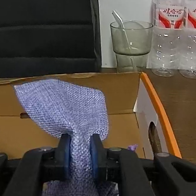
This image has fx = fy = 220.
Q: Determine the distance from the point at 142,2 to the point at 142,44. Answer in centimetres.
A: about 10.2 centimetres
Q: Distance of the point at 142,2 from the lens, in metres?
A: about 0.427 metres
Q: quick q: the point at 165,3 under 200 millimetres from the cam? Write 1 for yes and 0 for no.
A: 0
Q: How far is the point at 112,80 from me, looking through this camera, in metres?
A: about 0.309 metres
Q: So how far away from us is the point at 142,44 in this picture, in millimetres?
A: about 403 millimetres
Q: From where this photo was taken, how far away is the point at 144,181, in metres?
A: about 0.071 metres
